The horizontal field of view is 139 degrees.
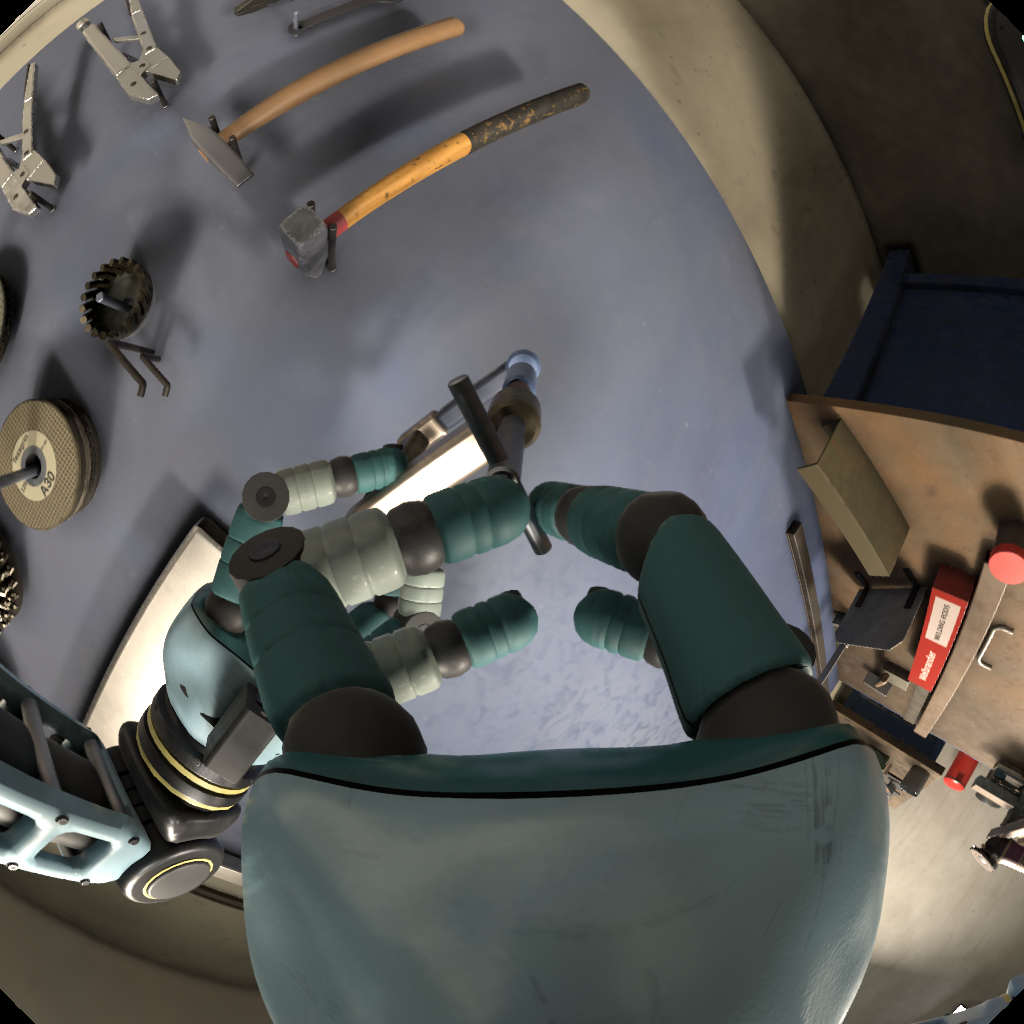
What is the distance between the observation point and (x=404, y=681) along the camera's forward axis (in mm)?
95

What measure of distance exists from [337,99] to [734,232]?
22.03 inches

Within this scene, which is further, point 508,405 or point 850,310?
point 850,310

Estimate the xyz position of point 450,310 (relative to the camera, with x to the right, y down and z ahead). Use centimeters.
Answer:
(-5.8, -19.0, 36.5)

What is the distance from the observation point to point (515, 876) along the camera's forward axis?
0.076 feet

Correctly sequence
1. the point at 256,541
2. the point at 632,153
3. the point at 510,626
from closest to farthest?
the point at 256,541 → the point at 510,626 → the point at 632,153

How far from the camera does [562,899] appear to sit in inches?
0.83

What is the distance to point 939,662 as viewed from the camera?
1.784 feet

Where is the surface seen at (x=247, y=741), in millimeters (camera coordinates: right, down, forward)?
(-85, 74, 103)

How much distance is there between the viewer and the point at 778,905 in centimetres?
1.7

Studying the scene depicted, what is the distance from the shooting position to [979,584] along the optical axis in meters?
0.386

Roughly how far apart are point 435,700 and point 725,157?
932 mm

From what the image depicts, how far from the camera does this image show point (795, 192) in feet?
1.789

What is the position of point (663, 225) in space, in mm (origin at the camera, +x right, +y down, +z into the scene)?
(194, -366, 429)

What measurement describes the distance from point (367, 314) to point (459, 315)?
0.087 meters

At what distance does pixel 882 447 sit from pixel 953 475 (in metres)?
0.133

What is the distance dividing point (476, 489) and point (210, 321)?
0.358 m

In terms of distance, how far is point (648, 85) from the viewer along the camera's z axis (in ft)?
1.240

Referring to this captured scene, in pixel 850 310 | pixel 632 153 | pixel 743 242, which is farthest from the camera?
pixel 850 310

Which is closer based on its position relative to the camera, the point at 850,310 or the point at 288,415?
the point at 288,415

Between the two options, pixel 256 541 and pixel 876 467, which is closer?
pixel 256 541

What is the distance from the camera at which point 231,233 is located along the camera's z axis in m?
0.260

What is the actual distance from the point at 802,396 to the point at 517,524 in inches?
28.42
